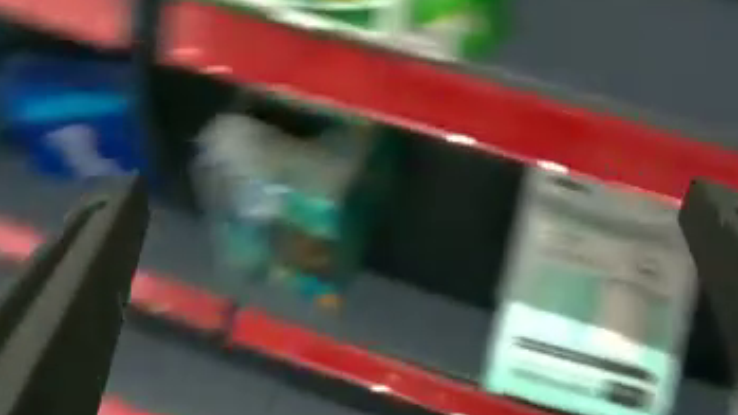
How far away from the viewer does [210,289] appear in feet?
2.384

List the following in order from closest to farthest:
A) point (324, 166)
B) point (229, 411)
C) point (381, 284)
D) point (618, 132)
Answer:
point (618, 132) < point (324, 166) < point (381, 284) < point (229, 411)

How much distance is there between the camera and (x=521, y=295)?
2.238 ft

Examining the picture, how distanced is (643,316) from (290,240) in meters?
0.349

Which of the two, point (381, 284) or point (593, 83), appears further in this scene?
point (381, 284)

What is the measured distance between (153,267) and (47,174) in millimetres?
180

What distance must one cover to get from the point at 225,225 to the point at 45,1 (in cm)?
28.5

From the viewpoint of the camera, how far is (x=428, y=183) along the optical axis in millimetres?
834

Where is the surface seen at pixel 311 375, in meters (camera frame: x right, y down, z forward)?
(-0.085, 0.252, 1.033)

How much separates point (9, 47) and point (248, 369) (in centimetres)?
53.3

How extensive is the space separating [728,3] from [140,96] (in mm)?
539

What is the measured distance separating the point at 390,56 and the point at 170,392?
2.435 ft

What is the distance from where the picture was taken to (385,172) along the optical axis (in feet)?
2.407

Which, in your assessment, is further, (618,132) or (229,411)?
(229,411)

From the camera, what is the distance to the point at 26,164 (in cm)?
80.4

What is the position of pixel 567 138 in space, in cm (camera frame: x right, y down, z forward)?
(11.3, -3.9, 40.0)

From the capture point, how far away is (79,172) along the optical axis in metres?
0.782

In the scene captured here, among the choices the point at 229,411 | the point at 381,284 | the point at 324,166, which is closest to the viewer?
the point at 324,166

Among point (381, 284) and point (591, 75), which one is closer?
point (591, 75)

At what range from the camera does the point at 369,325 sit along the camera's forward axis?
721 millimetres

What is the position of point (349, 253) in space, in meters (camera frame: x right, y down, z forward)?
(-0.019, 0.046, 0.693)

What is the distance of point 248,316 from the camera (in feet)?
2.365

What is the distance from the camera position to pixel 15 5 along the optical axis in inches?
17.73
